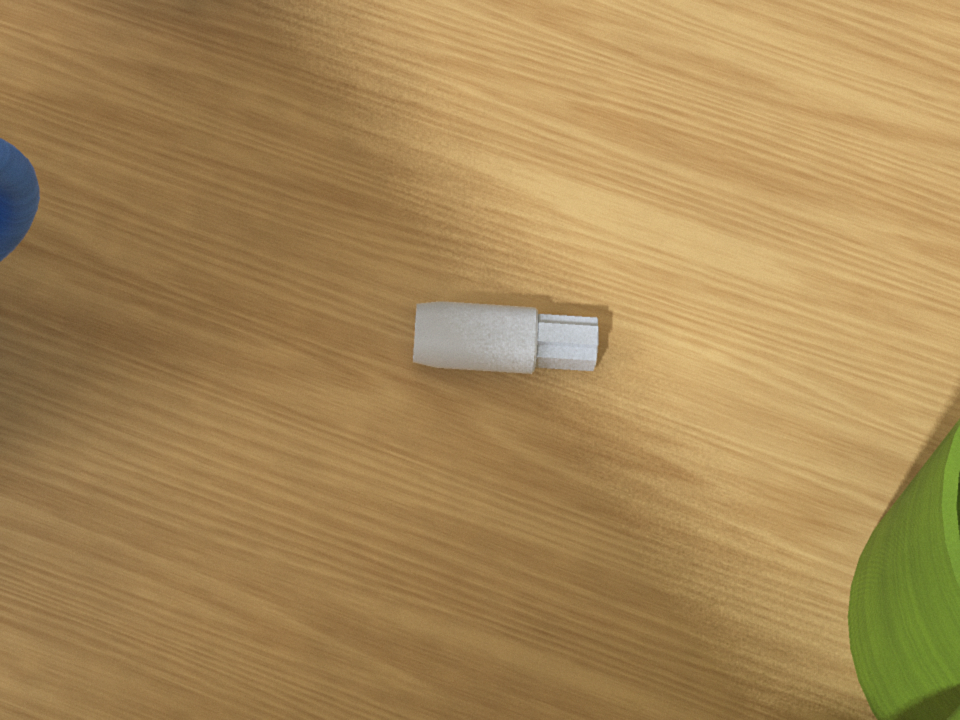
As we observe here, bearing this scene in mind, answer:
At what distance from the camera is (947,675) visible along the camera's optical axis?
417 millimetres

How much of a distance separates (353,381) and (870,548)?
0.431 feet

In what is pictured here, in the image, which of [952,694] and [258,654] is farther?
[258,654]

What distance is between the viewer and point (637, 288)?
1.662 ft

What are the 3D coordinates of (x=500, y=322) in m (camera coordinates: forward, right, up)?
(0.487, 0.005, 0.009)

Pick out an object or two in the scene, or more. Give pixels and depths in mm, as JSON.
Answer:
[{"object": "plug", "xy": [502, 338], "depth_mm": 486}]

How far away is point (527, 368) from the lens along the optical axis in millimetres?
488

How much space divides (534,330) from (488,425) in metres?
0.026

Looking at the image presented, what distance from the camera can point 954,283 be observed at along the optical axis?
513mm

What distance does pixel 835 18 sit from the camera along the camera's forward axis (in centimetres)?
54.3

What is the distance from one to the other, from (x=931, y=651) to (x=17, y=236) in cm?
22.7

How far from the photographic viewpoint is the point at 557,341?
0.487 m

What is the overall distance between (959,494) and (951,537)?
0.090 m

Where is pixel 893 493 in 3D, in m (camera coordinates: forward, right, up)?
(0.489, 0.102, -0.033)

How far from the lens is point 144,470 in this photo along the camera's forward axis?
1.572 ft

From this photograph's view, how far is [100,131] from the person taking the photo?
20.27 inches

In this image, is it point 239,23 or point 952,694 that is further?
point 239,23

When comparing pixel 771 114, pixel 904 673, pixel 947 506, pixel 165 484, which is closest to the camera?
pixel 947 506
